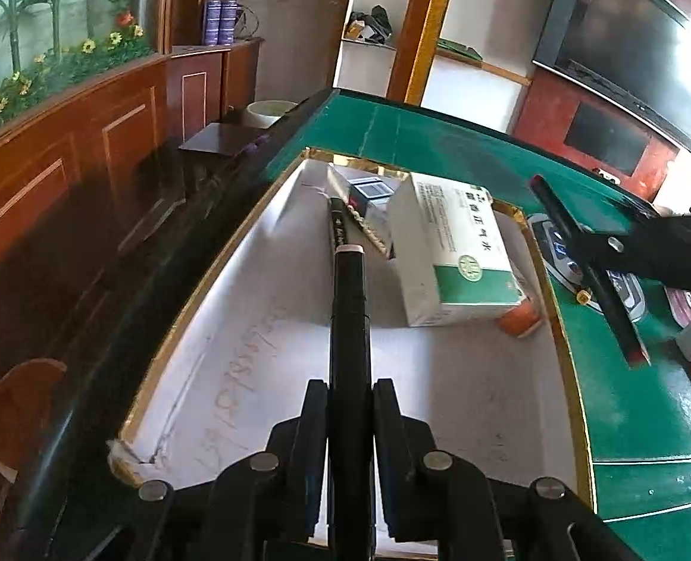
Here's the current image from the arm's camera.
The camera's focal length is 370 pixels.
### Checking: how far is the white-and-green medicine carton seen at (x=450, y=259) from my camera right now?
The white-and-green medicine carton seen at (x=450, y=259) is at a depth of 22.4 cm.

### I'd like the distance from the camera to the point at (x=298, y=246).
The distance between the lens and the point at (x=298, y=246) is 29.4 cm.

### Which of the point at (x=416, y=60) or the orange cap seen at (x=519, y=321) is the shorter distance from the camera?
Measured from the camera, the closer of the point at (x=416, y=60) and the orange cap seen at (x=519, y=321) is the orange cap seen at (x=519, y=321).

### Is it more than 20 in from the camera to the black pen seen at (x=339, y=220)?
no

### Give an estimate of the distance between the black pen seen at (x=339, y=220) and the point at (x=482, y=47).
The 3D distance between the black pen seen at (x=339, y=220) and the point at (x=482, y=47) comes to 156.8 cm.

